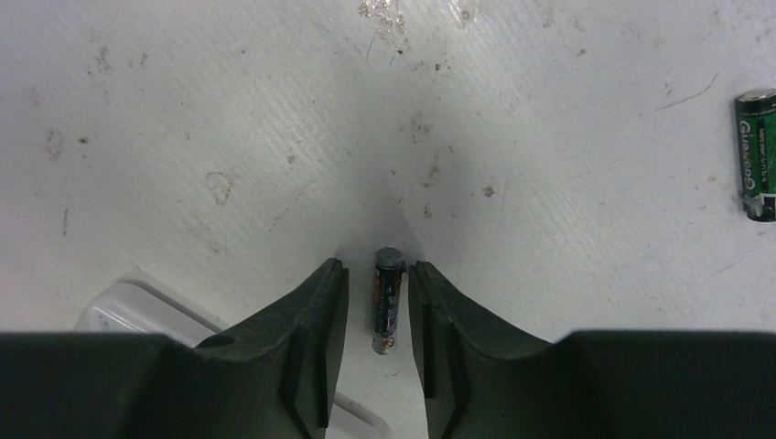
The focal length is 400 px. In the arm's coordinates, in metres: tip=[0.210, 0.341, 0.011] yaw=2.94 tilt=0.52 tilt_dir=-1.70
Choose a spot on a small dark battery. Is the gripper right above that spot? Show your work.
Small dark battery: at (389, 258)
Spot straight below the gripper: (377, 267)
Gap right in the picture ≈ 0.004 m
Gap up in the picture ≈ 0.005 m
Picture right, in the arm's axes = (cos(yaw), sin(yaw)) = (cos(2.94), sin(2.94)) = (-0.980, 0.200)
Picture up, in the arm's axes = (-sin(yaw), cos(yaw)) = (-0.200, -0.980)
Move = gap right · picture right + gap up · picture up = 0.004 · (-0.980, 0.200) + 0.005 · (-0.200, -0.980) = (-0.005, -0.004) m
Goal = tip + move = (0.210, 0.341) + (-0.005, -0.004) = (0.205, 0.337) m
Length of the move = √((-0.005)² + (-0.004)²) = 0.006 m
Lined up (within 0.02 m)? 0.006 < 0.02, so yes
